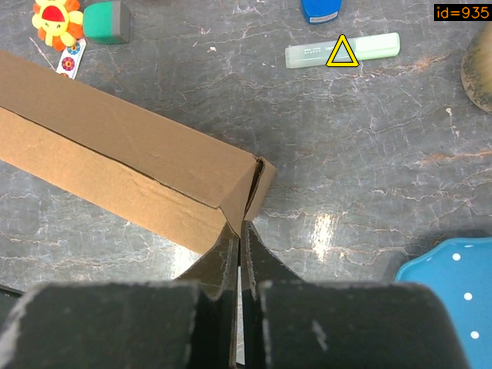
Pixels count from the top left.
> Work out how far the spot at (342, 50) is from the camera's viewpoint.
31.4 cm
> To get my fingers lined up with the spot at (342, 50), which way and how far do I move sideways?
10.6 cm to the right
